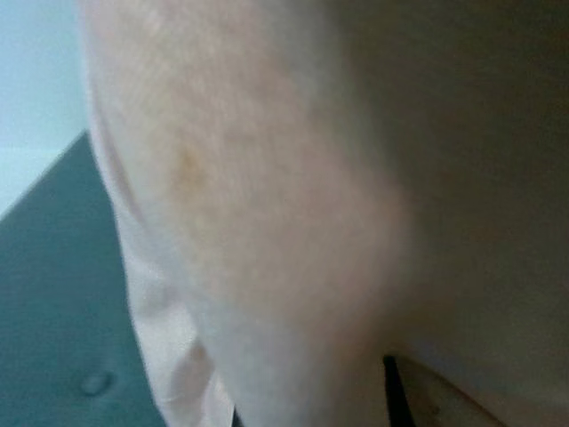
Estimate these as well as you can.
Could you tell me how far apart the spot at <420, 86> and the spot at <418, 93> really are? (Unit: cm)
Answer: 0.2 centimeters
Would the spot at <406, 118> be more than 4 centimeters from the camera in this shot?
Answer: yes
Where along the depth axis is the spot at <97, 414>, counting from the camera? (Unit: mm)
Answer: 314 millimeters
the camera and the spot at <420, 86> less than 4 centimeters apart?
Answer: no
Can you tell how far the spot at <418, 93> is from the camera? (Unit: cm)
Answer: 9.2 centimeters
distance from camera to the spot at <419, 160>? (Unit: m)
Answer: 0.094 meters
